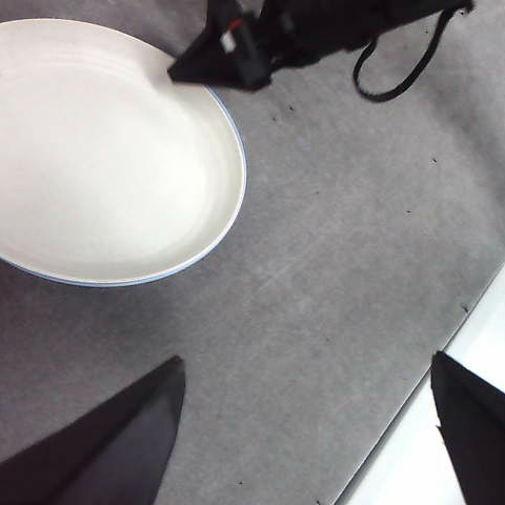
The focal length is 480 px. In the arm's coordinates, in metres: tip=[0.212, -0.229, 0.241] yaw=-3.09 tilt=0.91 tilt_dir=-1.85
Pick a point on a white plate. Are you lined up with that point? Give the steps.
White plate: pixel (81, 157)
Going straight down, the gripper lands at: (180, 449)
Gap right in the image ≈ -0.094 m
Gap up in the image ≈ 0.186 m
Image right, in the arm's axes = (cos(yaw), sin(yaw)) = (cos(-3.09), sin(-3.09)) = (-0.999, -0.052)
Image up, in the arm's axes = (-sin(yaw), cos(yaw)) = (0.052, -0.999)
Move = gap right · image right + gap up · image up = -0.094 · (-0.999, -0.052) + 0.186 · (0.052, -0.999) = (0.104, -0.181) m
New position = tip + move = (0.212, -0.229) + (0.104, -0.181) = (0.316, -0.410) m
Distance to move = √(0.104² + (-0.181)²) = 0.209 m
Lined up (within 0.02 m)? 0.209 ≥ 0.02, so no
